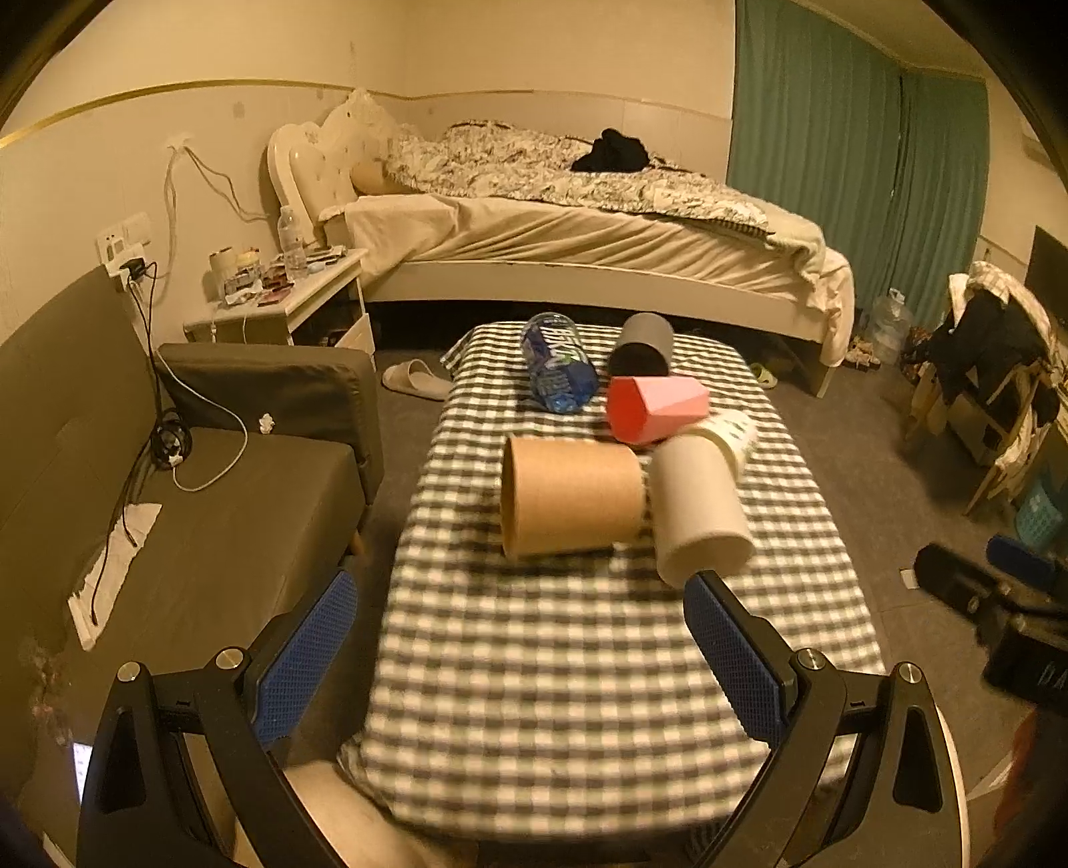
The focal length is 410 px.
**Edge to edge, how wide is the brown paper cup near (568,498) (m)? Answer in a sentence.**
The brown paper cup near (568,498) has a width of 0.075 meters.

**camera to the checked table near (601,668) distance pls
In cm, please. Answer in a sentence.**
The checked table near (601,668) appears at a camera distance of 23.4 centimeters.

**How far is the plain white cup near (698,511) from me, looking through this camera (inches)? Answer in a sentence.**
The plain white cup near (698,511) has a depth from the camera of 9.8 inches.

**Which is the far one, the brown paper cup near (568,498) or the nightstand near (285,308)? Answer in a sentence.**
Between the nightstand near (285,308) and the brown paper cup near (568,498), the one that lies farther from the camera is the nightstand.

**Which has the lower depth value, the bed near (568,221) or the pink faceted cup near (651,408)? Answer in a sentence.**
Out of the bed near (568,221) and the pink faceted cup near (651,408), closest to the camera is the pink faceted cup.

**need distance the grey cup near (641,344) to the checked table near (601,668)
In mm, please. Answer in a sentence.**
distance from the grey cup near (641,344) to the checked table near (601,668) is roughly 314 millimeters

